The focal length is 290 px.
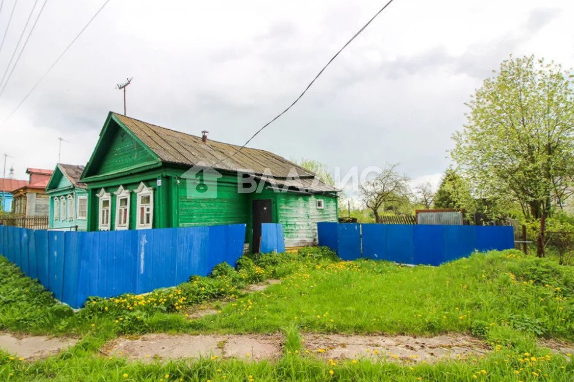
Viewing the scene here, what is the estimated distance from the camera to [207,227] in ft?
25.7

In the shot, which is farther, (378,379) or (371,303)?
(371,303)

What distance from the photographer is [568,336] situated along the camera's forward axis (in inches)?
172

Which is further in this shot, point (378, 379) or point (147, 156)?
point (147, 156)

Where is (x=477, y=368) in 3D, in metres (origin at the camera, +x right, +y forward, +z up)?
(2.11, 3.30, -1.98)

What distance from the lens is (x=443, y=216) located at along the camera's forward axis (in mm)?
15181

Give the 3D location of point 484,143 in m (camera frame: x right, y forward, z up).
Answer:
(6.27, 9.35, 1.52)

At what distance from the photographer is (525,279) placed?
6.09m

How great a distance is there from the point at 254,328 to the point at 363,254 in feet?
25.5

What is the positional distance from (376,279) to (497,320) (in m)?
3.01

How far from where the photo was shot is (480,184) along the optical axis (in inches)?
373

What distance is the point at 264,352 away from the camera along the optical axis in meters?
3.94

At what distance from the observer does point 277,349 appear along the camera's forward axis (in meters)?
4.02

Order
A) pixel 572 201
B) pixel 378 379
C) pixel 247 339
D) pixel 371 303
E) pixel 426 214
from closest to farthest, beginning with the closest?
pixel 378 379, pixel 247 339, pixel 371 303, pixel 572 201, pixel 426 214

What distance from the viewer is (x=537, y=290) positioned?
5537mm

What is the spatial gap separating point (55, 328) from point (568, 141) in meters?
12.5

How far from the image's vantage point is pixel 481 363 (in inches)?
133

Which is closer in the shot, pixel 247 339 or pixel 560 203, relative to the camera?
pixel 247 339

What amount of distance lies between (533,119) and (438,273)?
220 inches

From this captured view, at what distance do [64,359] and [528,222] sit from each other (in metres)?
12.2

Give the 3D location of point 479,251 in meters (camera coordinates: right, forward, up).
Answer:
(6.09, 9.35, -1.91)

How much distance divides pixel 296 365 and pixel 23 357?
12.0 feet

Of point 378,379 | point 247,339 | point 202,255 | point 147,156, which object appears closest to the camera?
point 378,379
